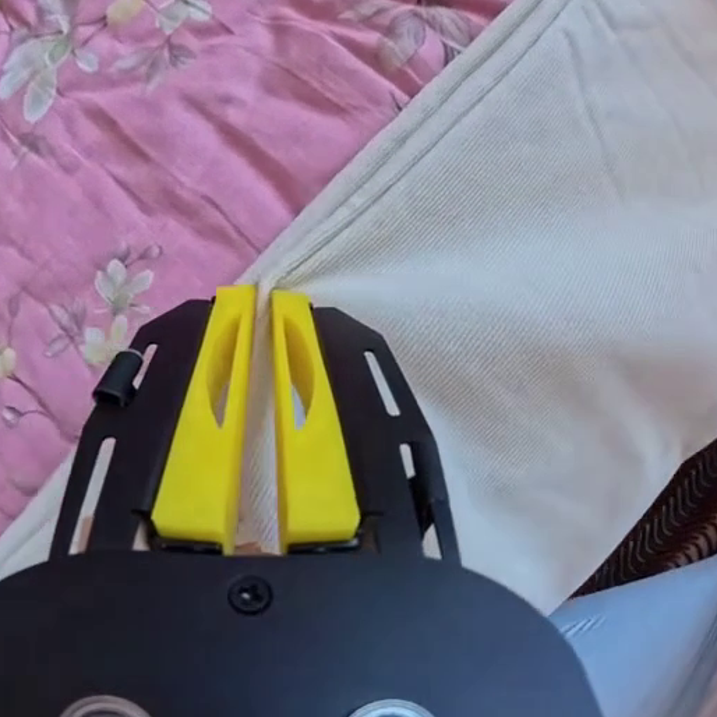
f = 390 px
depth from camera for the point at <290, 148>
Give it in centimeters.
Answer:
23 cm.
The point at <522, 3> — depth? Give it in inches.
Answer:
8 in.
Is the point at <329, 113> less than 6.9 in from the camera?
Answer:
No.
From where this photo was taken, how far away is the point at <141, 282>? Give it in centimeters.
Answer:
22 cm.
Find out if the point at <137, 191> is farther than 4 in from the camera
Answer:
Yes.
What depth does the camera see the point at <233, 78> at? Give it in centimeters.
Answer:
22 cm.
